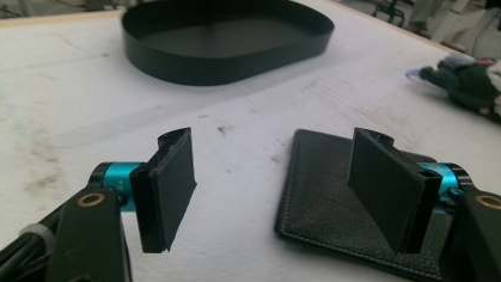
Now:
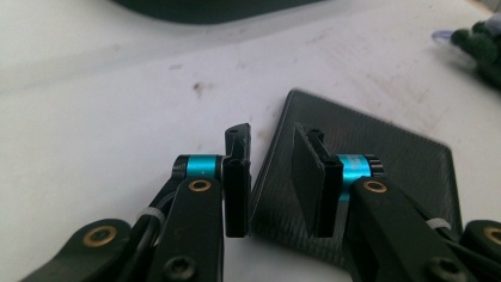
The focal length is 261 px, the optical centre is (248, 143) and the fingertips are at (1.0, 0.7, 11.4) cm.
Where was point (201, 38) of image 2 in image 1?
[219, 95]
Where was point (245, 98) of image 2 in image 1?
[259, 134]
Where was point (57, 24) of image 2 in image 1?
[114, 96]
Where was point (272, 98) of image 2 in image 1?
[280, 132]
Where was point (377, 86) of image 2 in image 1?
[364, 117]
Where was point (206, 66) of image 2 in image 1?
[226, 114]
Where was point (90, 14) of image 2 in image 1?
[135, 87]
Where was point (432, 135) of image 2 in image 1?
[417, 150]
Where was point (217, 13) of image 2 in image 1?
[228, 76]
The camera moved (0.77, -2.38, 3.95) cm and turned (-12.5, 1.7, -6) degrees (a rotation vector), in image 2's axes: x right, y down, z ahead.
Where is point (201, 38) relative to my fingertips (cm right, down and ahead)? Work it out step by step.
Same point in image 1: (219, 95)
Lens distortion: small
Without the rotation = (219, 95) rotated by (12.5, -1.7, 6) degrees = (218, 29)
Shift in x = 218 - 201 = 17 px
Pixels from centre = 218 - 248 = -30 px
Depth = (focal length × move right - pixels from centre × move ahead) / shift = (261 × 0.77 - (-30) × 3.95) / 17 = (200.97 - (-118.5)) / 17 = 319.47 / 17 = 18.8 cm
Right of the camera = (x - centre x) × depth / focal length = (201 - 248) × 18.8 / 261 = -3.4 cm
Down from the camera = (y - centre y) × depth / focal length = (38 - 143) × 18.8 / 261 = -7.6 cm
From the fingertips = (right, down, depth) - fingertips = (-3.4, -7.6, 18.8) - (1.0, 0.7, 11.4) = (-4.4, -8.3, 7.4) cm
If I closed now, would that point be between the fingertips? no
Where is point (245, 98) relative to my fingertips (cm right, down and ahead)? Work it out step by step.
Same point in image 1: (259, 134)
Lens distortion: small
Without the rotation = (259, 134) rotated by (12.5, -1.7, 6) degrees = (255, 77)
Shift in y = 77 - 98 = -21 px
Pixels from centre = 77 - 143 = -66 px
Depth = (focal length × move down - pixels from centre × move ahead) / shift = (261 × (-2.38) - (-66) × 3.95) / (-21) = (-621.18 - (-260.7)) / (-21) = -360.48 / (-21) = 17.2 cm
Right of the camera = (x - centre x) × depth / focal length = (245 - 248) × 17.2 / 261 = -0.2 cm
Down from the camera = (y - centre y) × depth / focal length = (98 - 143) × 17.2 / 261 = -3.0 cm
From the fingertips = (right, down, depth) - fingertips = (-0.2, -3.0, 17.2) - (1.0, 0.7, 11.4) = (-1.2, -3.7, 5.8) cm
If I closed now, would that point be between the fingertips? no
